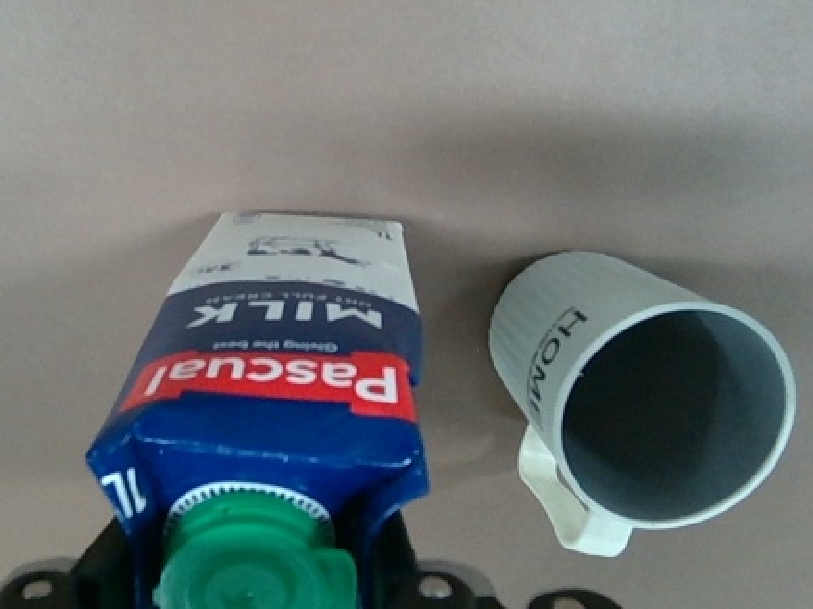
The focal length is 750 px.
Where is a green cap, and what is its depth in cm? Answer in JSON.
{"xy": [256, 577], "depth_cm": 12.7}
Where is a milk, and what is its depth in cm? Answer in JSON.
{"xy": [264, 458], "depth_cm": 13.1}
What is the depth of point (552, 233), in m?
0.330
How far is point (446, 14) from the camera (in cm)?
30.7
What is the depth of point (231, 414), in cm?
13.8
